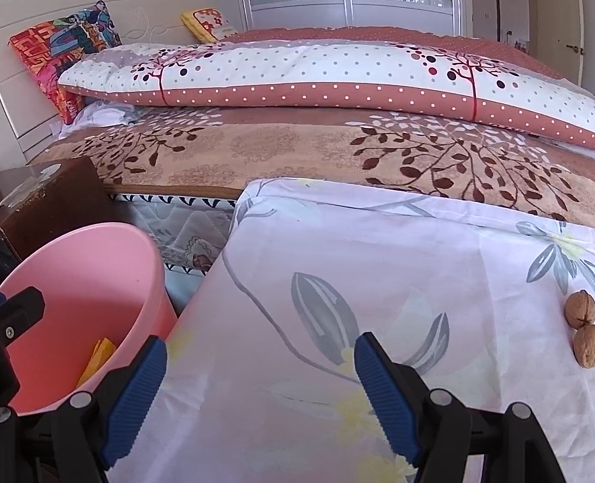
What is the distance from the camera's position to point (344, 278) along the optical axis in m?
0.248

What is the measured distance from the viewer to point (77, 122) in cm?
67.5

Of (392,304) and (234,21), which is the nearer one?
(392,304)

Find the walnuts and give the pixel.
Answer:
[586,331]

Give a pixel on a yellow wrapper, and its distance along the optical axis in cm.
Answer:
[98,355], 31.2 cm

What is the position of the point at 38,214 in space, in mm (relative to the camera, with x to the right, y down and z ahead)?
(-337, -42, 293)

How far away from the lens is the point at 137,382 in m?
0.075

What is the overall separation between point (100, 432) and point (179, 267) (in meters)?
0.501

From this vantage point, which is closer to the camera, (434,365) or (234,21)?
(434,365)

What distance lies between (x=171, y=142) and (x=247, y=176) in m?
0.193

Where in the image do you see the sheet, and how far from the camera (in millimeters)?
(412, 270), 249 millimeters

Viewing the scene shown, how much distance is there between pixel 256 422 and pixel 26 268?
0.300 metres

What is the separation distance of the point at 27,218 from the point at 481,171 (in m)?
0.599

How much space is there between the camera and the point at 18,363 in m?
0.199

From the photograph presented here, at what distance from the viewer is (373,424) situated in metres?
0.157

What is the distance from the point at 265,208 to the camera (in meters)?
0.319

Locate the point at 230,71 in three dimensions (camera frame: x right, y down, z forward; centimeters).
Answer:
(-12.2, -33.8, 52.2)

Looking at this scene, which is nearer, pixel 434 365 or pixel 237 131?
pixel 434 365

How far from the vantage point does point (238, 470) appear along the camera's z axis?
0.135m

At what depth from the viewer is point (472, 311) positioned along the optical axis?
21.2 centimetres
